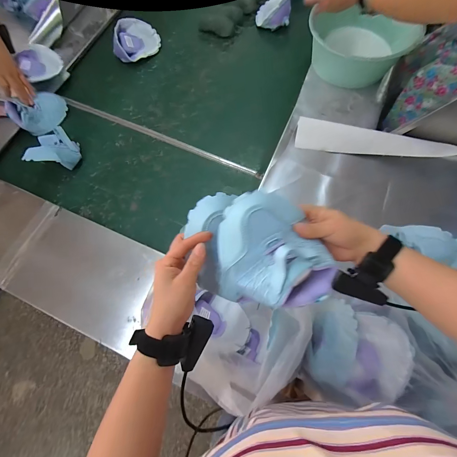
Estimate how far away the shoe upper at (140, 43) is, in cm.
84.8
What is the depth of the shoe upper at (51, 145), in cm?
69.7
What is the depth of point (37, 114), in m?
0.717
